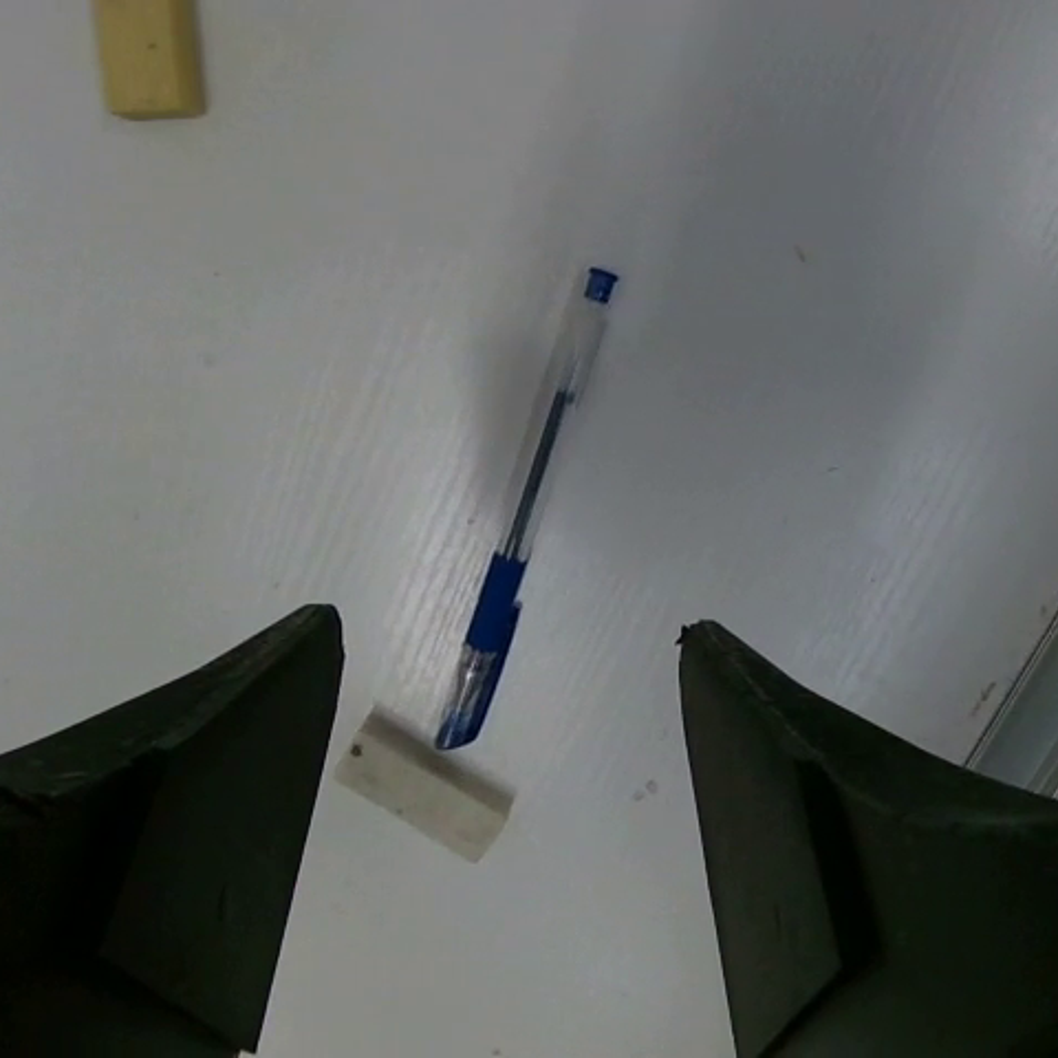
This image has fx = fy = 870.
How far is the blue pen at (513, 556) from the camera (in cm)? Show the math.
Actual size ≈ 15.0 cm
Opposite edges: (454, 748), (603, 269)
Size in the image = √((603 - 454)² + (748 - 269)²) = 502 px
Distance from the camera = focal length × actual size / size in the image = 870 × 15.0 / 502 = 26.0 cm
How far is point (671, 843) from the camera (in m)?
0.276
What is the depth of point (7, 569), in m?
0.275
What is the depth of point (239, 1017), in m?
0.106
